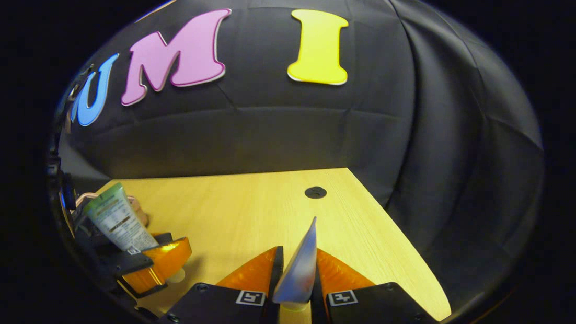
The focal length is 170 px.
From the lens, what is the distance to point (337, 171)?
0.533 m

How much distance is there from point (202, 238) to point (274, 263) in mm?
235

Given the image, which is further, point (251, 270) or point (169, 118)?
point (169, 118)

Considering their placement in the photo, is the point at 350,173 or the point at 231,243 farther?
the point at 350,173

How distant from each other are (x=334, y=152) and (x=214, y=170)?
1.275ft

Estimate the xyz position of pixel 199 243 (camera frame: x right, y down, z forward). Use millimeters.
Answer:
(-166, 167, 244)

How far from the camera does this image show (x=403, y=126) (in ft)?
1.611

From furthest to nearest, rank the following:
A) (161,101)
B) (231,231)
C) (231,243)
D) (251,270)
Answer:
(161,101), (231,231), (231,243), (251,270)

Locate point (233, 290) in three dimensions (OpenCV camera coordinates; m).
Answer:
(-0.029, 0.073, 0.058)

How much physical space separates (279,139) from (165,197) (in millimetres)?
394

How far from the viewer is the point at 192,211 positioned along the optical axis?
34.0 centimetres

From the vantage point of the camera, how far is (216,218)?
31.9 centimetres

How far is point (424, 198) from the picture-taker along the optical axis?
17.53 inches

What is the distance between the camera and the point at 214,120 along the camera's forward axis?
1.341 feet

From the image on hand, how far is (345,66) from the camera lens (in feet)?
1.260

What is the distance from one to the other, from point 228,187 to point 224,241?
0.715ft

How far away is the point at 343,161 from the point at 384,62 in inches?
16.47

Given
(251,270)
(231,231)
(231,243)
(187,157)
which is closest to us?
(251,270)

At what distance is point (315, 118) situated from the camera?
1.486 ft

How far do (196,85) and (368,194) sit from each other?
0.550m

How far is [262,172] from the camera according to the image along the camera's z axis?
0.527 m

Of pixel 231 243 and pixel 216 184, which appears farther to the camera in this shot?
pixel 216 184

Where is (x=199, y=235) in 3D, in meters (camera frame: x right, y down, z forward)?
(-0.174, 0.159, 0.265)
